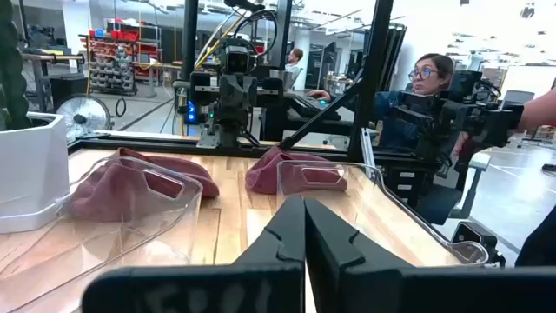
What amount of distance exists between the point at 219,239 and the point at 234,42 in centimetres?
37.8

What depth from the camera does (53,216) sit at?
353 millimetres

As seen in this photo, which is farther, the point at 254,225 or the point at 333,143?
the point at 333,143

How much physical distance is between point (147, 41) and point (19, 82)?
152.88 inches

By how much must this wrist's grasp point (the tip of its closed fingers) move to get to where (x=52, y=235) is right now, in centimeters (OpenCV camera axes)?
(-27.5, 6.9, 21.3)

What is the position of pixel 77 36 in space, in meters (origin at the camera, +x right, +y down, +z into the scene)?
(-2.631, -1.593, 3.609)

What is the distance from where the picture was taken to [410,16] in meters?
2.986

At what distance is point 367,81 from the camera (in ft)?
2.134

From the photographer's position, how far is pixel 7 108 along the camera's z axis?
0.345m

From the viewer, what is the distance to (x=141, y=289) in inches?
1.41

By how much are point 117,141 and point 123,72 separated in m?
3.702

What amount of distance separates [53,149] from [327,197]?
0.411 metres

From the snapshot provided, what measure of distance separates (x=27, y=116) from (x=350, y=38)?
346.8 cm

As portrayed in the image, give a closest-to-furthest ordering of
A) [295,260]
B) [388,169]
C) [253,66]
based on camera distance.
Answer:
[295,260], [253,66], [388,169]

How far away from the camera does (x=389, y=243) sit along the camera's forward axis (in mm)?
375

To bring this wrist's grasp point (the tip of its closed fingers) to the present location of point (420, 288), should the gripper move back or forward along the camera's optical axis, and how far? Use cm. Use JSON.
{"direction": "back", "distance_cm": 7.3}

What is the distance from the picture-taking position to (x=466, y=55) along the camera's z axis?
3.198 metres

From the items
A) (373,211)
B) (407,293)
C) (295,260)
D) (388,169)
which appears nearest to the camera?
(407,293)

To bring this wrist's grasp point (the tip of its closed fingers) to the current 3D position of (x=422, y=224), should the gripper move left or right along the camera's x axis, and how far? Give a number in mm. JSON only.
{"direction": "right", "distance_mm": 202}

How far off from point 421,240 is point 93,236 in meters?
0.421

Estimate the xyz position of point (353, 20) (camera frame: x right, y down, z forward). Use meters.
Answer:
(0.844, -1.608, 3.250)

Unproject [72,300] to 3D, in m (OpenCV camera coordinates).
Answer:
(-0.189, 0.129, 0.253)

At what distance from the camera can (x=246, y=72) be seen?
54.0 cm

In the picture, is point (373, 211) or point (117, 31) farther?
point (117, 31)

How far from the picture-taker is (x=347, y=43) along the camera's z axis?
3343mm

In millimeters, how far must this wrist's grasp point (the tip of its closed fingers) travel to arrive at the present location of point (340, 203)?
359

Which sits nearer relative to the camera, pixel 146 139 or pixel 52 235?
pixel 52 235
